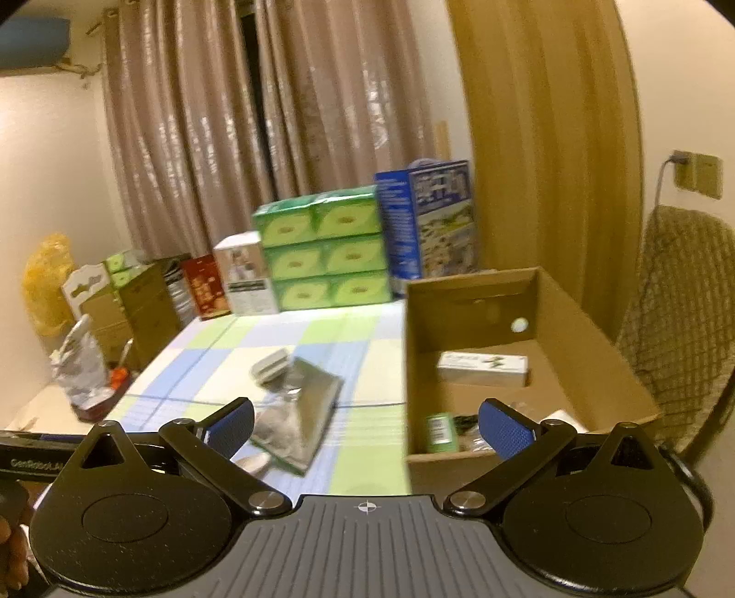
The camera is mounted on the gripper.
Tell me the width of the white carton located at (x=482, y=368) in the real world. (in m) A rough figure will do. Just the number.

0.05

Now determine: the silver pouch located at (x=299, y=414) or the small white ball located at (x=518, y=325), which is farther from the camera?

small white ball

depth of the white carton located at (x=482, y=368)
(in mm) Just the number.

462

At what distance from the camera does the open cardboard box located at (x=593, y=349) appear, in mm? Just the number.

321

